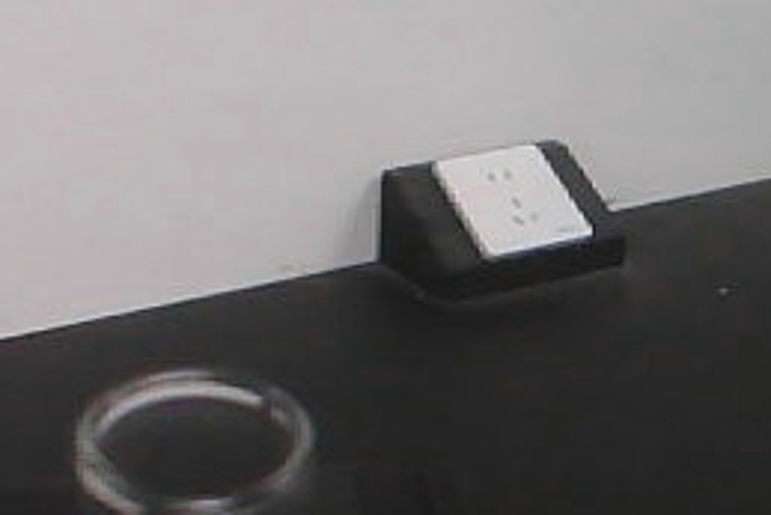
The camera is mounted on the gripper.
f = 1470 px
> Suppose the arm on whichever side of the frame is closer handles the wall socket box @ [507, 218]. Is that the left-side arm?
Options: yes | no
no
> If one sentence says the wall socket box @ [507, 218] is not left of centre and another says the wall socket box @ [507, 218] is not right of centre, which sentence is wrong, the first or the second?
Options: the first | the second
the second
